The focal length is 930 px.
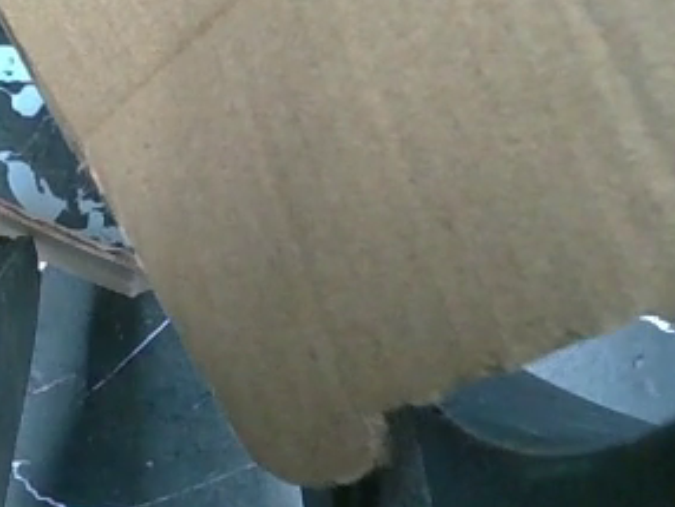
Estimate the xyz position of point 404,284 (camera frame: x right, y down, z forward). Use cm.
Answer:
(0.6, 0.3, 8.9)

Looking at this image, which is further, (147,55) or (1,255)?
(1,255)

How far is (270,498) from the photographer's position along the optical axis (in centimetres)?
20.6

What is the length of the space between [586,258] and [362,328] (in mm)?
23

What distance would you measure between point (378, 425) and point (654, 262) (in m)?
0.031

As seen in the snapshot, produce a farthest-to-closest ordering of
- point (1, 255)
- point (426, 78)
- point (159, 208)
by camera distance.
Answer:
point (1, 255), point (159, 208), point (426, 78)

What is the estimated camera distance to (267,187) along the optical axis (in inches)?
3.75

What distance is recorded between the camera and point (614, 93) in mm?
75

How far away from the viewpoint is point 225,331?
103mm

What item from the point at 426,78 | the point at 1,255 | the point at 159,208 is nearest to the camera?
the point at 426,78

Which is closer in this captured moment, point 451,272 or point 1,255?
point 451,272

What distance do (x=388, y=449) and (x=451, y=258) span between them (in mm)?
19

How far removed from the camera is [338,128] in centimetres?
8.9

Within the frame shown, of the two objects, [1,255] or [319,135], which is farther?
[1,255]

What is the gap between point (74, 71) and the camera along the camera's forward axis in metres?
0.106

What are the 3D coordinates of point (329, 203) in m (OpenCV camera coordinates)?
(-0.001, -0.005, 0.091)

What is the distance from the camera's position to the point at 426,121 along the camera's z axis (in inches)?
3.31

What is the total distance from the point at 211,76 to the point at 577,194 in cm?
3.9

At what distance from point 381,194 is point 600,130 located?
0.068 ft

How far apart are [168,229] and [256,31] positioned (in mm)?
26

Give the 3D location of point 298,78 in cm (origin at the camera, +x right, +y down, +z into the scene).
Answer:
(-0.4, -1.7, 9.0)

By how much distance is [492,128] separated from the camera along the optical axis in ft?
0.266

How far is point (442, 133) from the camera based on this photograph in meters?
0.083
